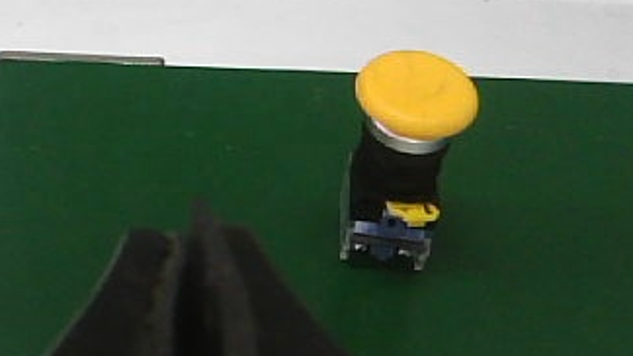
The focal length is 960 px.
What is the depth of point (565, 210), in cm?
36.3
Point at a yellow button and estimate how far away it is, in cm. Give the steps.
Position in the image: (413, 92)
Edge pixels: (356, 95), (475, 95)
Size in pixels = 475 - 356 = 119 px
Physical size ≈ 3.6 cm
Distance from the camera = focal length × physical size / size in pixels = 960 × 3.6 / 119 = 29.0 cm
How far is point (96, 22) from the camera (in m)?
0.545
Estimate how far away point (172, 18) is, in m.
0.550
